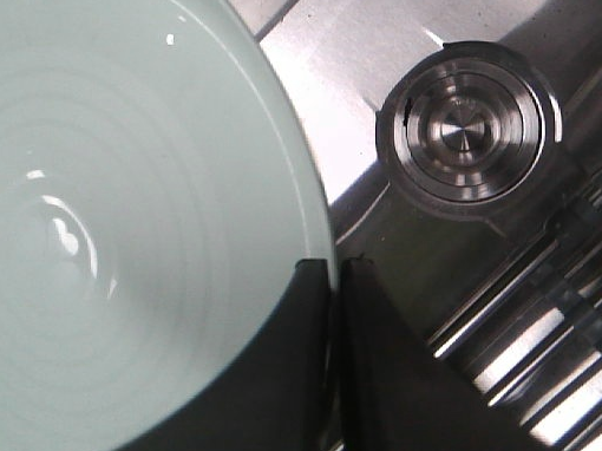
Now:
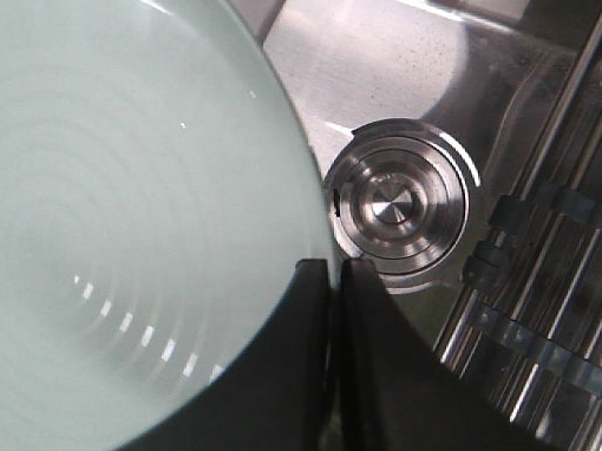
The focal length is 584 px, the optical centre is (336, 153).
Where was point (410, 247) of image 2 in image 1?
[464, 177]
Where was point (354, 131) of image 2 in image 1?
[447, 45]
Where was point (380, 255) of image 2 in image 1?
[436, 177]
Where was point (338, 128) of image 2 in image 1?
[433, 36]
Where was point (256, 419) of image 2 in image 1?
on the gripper
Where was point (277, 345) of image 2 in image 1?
on the gripper
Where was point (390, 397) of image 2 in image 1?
on the gripper
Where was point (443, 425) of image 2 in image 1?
on the gripper
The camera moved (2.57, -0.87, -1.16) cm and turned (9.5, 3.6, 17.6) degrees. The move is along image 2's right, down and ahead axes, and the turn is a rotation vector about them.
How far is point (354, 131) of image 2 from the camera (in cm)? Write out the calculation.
Match in image 1: (447, 45)
Lens distortion: small
With the camera's turn undone = (447, 45) rotated by (-9.5, -3.6, -17.6) degrees = (386, 120)
Parallax in x = 386 - 354 = 32 px
Pixels from centre = 386 - 336 = 50 px
Depth = (focal length * move right - pixels from centre * move ahead) / parallax = (584 * 2.57 - 50 * (-1.16)) / 32 = (1500.88 - (-58)) / 32 = 1558.88 / 32 = 48.7 cm
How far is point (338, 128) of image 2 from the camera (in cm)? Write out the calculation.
Match in image 1: (433, 36)
Lens distortion: small
With the camera's turn undone = (433, 36) rotated by (-9.5, -3.6, -17.6) degrees = (370, 116)
Parallax in x = 370 - 338 = 32 px
Pixels from centre = 370 - 336 = 34 px
Depth = (focal length * move right - pixels from centre * move ahead) / parallax = (584 * 2.57 - 34 * (-1.16)) / 32 = (1500.88 - (-39.44)) / 32 = 1540.32 / 32 = 48.1 cm
